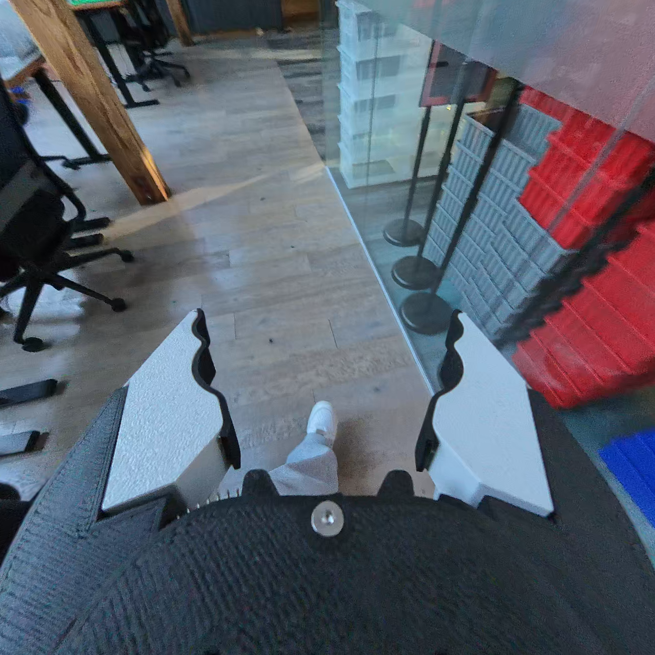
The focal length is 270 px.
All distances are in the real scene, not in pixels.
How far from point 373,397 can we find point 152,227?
1.802 m

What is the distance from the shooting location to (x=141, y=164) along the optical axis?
5.836 ft

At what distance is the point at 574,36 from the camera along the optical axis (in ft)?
1.268

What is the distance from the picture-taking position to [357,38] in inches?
45.23

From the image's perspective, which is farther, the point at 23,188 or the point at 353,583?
the point at 23,188

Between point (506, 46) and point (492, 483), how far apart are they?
73.9 cm

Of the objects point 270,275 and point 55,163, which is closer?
point 270,275

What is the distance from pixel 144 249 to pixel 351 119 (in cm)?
142.8

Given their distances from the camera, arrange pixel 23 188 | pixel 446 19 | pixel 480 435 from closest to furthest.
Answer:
pixel 480 435, pixel 446 19, pixel 23 188

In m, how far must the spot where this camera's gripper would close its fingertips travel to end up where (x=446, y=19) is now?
0.846

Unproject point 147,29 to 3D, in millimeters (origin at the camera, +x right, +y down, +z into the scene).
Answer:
(-2057, -3417, 3147)

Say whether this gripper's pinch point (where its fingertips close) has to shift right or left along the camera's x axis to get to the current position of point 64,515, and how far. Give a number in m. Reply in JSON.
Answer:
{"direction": "left", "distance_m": 0.051}

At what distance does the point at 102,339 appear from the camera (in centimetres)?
133.8

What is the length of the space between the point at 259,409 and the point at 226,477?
259 millimetres

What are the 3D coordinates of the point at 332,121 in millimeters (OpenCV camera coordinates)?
(33, -1359, 1811)

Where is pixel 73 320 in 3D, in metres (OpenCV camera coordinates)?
(-1.303, -0.036, 1.410)

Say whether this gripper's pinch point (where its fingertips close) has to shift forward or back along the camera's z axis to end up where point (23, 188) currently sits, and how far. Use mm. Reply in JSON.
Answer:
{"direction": "forward", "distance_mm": 931}

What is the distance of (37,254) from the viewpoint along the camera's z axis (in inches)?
44.31

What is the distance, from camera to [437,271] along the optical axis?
3.960 feet

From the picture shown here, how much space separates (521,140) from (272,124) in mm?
2732

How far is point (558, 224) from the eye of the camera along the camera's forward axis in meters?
0.656

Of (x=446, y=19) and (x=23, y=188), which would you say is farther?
(x=23, y=188)

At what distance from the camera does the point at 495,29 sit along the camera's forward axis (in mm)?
498

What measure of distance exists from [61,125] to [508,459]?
4.620 m

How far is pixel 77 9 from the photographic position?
2.479 metres

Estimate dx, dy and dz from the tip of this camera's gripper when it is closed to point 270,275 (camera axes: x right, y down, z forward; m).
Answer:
(-0.319, -0.278, 1.381)

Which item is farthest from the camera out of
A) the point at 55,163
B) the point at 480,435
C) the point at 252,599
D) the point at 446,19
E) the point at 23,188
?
the point at 55,163
